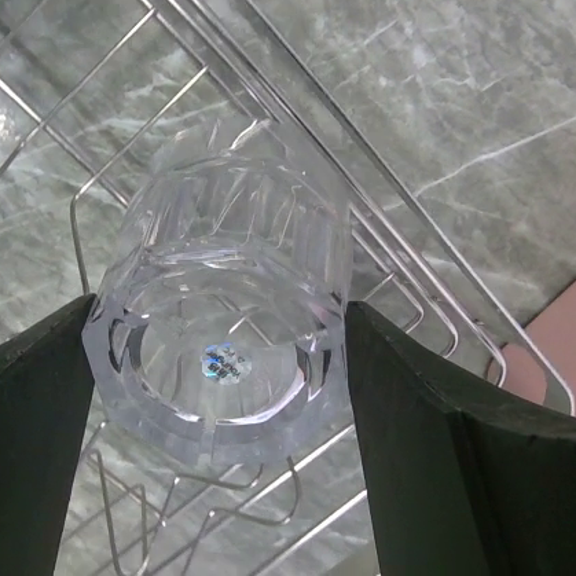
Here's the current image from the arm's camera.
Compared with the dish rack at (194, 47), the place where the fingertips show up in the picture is lower.
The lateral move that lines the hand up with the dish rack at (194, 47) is 0.6 inches left.
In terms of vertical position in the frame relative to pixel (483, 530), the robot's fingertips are further up.
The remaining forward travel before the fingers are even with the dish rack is 5.3 inches.
